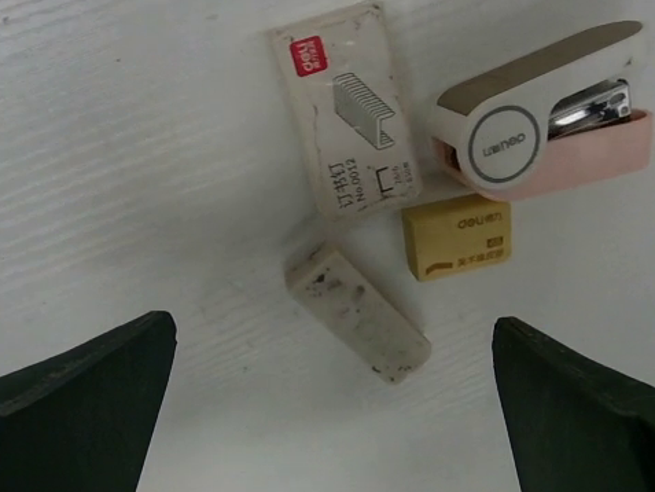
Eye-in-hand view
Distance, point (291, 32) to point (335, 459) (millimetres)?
152 millimetres.
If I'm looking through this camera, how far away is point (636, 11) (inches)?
6 inches.
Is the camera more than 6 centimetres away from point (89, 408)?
Yes.
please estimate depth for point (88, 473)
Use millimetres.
104 millimetres.
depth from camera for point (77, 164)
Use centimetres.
15 centimetres.
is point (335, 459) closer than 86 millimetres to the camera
No.
